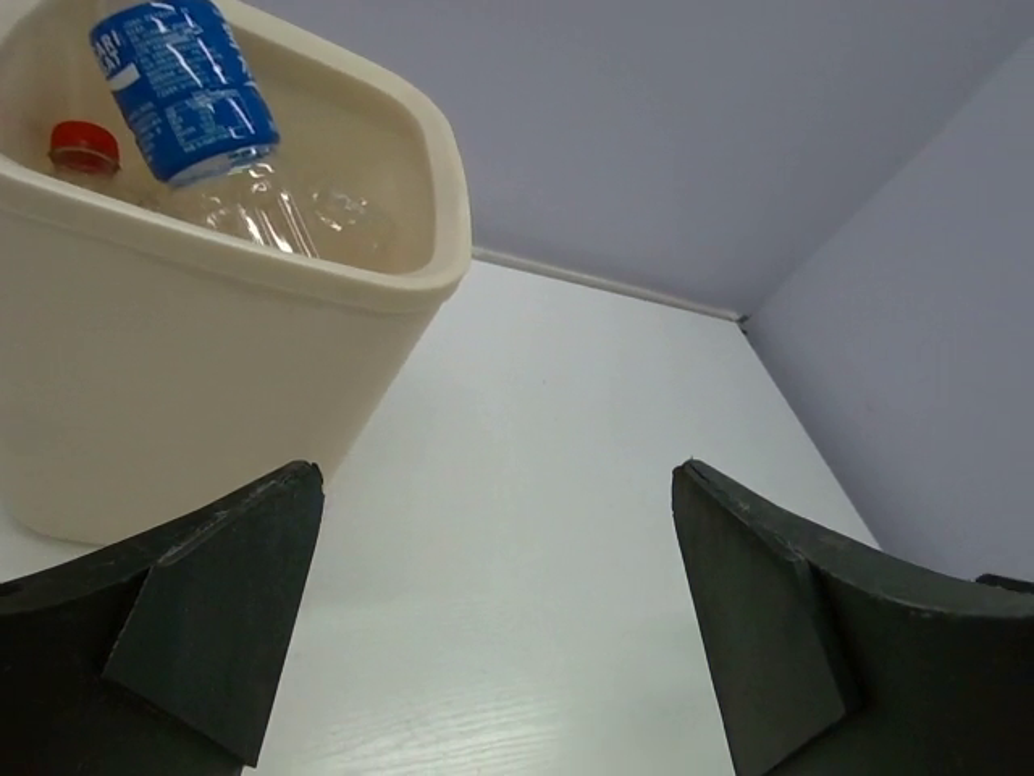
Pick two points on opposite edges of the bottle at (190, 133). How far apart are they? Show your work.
Real span: about 6.1 cm
Opposite edges: (144, 154), (265, 102)
Span in pixels = sqrt((265 - 144)^2 + (154 - 102)^2) = 132 px
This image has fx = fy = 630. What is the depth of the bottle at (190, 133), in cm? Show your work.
Depth = focal length * real span / span in pixels = 630 * 6.1 / 132 = 29.1 cm
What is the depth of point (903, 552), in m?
0.84
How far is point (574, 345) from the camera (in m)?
0.76
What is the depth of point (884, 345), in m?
0.90
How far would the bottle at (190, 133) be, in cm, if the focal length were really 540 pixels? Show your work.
Depth = focal length * real span / span in pixels = 540 * 6.1 / 132 = 25.0 cm
